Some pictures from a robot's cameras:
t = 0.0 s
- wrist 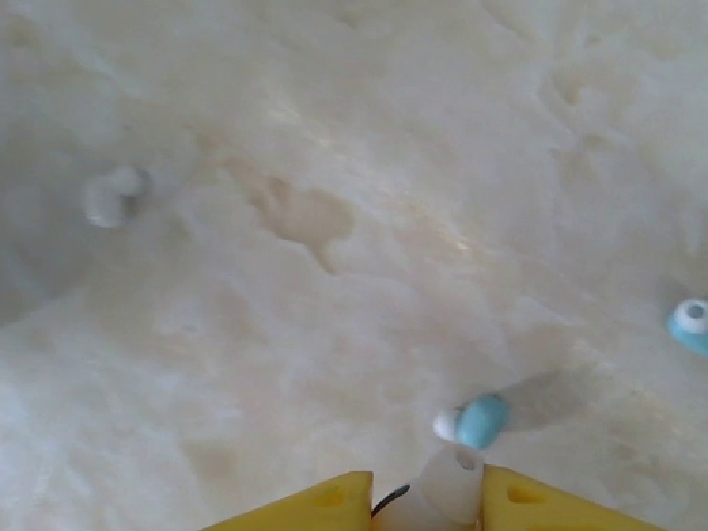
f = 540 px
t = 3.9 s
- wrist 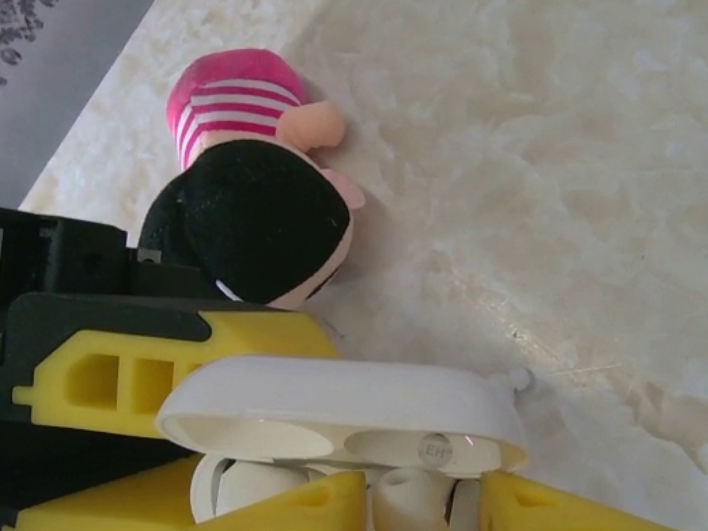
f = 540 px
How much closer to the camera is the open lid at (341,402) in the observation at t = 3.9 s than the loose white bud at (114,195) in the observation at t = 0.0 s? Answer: 13.7 cm.
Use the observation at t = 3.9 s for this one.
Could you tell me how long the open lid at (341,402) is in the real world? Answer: 5.6 cm.
